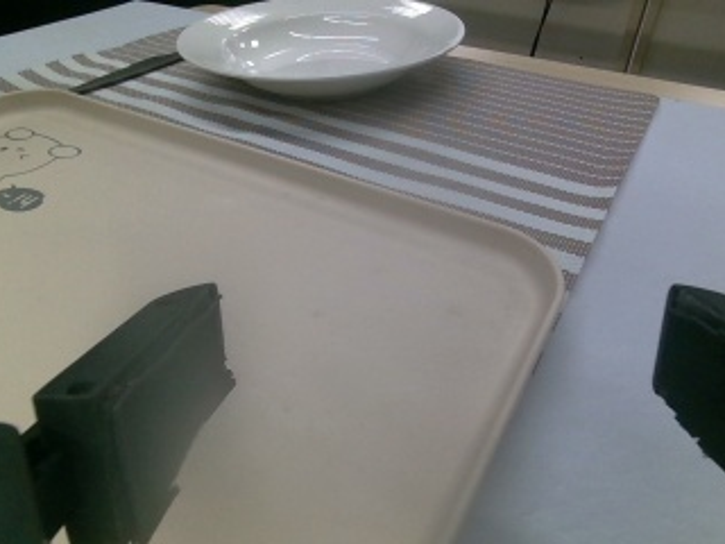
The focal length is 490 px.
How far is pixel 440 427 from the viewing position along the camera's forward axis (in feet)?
0.51

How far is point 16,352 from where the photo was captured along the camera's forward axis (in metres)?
0.19

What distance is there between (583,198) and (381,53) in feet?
0.76

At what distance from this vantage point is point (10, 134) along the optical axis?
321mm

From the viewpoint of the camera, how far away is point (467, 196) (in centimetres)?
25.0

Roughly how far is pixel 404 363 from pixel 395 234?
0.239 feet

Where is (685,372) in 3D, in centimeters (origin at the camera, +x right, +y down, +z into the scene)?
(5.6, 1.8, 8.2)

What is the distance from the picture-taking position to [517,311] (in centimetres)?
18.7

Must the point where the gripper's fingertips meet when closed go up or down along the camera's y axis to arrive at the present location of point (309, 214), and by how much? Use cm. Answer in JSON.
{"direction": "up", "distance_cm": 3.5}

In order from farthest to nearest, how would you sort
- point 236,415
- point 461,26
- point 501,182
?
1. point 461,26
2. point 501,182
3. point 236,415

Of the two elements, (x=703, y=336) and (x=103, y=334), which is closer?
(x=703, y=336)

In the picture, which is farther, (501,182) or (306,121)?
(306,121)

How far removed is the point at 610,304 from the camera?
193 millimetres

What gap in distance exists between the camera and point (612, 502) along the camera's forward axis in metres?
0.14

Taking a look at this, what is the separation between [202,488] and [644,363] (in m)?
0.15

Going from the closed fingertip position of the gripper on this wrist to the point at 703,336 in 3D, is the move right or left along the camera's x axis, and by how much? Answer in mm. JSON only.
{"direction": "right", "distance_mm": 40}

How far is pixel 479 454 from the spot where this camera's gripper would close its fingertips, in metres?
0.06

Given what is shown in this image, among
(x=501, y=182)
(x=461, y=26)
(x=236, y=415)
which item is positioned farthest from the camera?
(x=461, y=26)

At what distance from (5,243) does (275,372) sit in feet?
0.51

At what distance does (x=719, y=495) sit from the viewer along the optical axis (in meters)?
0.14

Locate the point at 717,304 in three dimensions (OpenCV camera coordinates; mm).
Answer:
(59, 6, 78)

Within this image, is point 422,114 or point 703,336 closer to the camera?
point 703,336

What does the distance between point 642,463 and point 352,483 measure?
0.289 ft

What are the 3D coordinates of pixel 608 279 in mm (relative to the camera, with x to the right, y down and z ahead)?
(105, 3, 203)

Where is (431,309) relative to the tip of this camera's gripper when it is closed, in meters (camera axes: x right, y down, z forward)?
(0.011, 0.008, 0.080)

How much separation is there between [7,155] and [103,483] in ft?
1.02

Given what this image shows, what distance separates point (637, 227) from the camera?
228 mm
